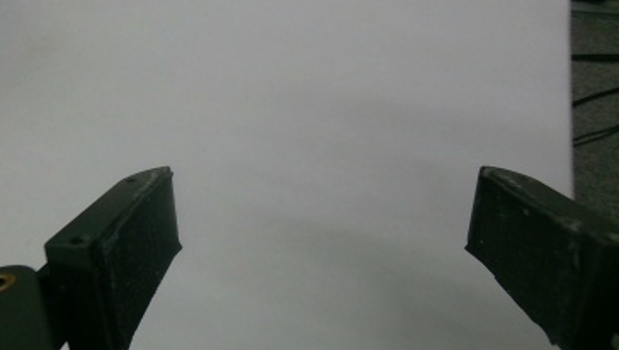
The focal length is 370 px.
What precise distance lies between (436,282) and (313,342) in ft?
0.170

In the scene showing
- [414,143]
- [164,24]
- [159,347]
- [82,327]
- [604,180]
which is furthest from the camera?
[604,180]

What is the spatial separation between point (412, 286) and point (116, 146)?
0.158 metres

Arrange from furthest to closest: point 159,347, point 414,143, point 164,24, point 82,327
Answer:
point 164,24
point 414,143
point 159,347
point 82,327

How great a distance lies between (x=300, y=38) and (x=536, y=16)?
0.417 feet

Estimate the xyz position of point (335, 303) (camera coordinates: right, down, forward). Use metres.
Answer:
(0.010, 0.050, 0.144)

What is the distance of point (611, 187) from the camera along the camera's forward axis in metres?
0.876

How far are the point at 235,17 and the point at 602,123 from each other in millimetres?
1082

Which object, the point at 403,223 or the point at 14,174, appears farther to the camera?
the point at 14,174

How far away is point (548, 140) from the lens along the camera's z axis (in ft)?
0.543

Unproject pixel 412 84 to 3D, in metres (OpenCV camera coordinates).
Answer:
(0.052, -0.046, 0.187)

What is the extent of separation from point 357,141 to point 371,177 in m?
0.020

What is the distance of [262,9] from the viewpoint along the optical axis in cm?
22.6

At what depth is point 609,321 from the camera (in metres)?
0.067

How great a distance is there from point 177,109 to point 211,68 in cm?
3.0

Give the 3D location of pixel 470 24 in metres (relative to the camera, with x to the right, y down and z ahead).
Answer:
(0.087, -0.081, 0.200)

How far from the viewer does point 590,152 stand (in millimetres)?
925

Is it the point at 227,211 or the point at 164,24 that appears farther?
the point at 164,24

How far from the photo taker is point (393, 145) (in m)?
0.172

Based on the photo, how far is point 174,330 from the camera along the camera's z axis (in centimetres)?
14.6

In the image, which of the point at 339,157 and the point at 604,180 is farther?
the point at 604,180

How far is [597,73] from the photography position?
1.030 m

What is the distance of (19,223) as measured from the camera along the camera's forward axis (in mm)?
173
